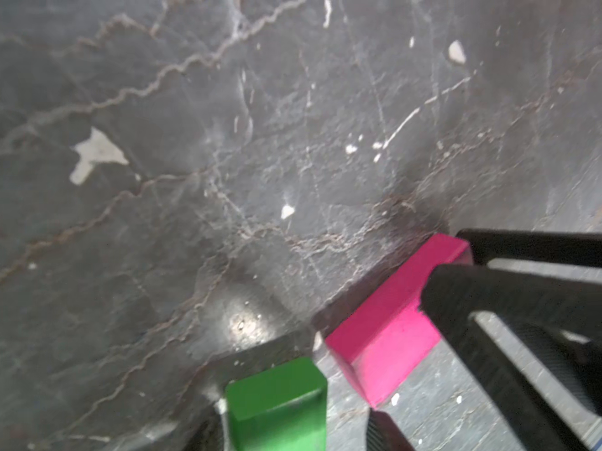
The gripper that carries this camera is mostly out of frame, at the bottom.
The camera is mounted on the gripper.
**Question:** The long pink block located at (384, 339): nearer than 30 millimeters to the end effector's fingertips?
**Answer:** no

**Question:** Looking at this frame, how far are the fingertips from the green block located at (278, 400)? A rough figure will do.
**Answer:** I'd put it at 2 centimeters.

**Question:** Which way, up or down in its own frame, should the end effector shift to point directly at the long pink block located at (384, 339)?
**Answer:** Go up.

